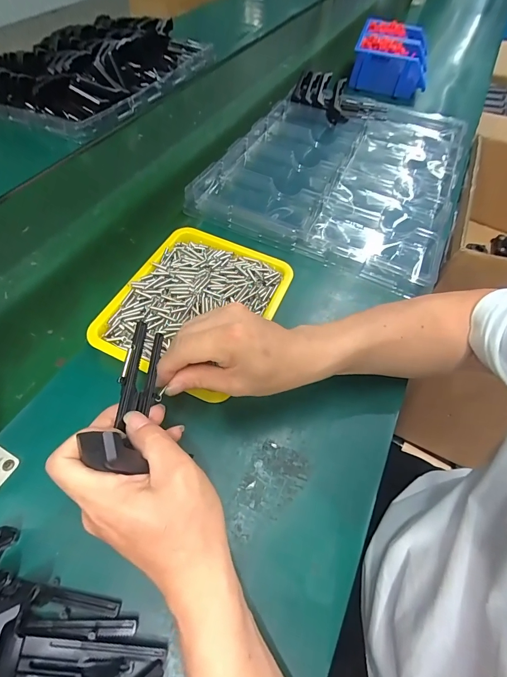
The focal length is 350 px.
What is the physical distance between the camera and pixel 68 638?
0.24 m

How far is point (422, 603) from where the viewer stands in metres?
0.32

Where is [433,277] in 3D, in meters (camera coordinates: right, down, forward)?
(0.223, -0.077, 0.451)

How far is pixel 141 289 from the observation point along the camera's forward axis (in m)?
0.40

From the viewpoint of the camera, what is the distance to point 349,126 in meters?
0.70

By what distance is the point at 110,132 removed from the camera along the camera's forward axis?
2.178 ft

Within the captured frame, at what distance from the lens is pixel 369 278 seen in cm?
48.1

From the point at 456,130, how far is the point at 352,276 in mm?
474

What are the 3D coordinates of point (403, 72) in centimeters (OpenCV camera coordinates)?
(33.3, -59.7, 79.5)

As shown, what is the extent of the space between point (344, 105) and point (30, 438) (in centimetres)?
81.0

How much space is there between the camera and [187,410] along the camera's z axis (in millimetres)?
352

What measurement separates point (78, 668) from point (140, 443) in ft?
0.54

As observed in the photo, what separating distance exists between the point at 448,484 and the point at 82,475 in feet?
1.38

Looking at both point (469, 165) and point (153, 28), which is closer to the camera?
point (469, 165)

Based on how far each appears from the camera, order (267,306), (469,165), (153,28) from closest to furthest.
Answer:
(267,306)
(469,165)
(153,28)

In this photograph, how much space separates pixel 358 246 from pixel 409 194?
0.481ft

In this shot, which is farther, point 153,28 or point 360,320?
point 153,28

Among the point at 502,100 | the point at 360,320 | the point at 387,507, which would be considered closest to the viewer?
the point at 360,320

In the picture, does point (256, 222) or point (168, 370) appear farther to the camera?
point (256, 222)

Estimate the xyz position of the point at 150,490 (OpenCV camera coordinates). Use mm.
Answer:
(-64, 94, 211)

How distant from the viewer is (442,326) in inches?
14.11

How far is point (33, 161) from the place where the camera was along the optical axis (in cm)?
61.1

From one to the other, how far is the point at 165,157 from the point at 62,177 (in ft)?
0.60
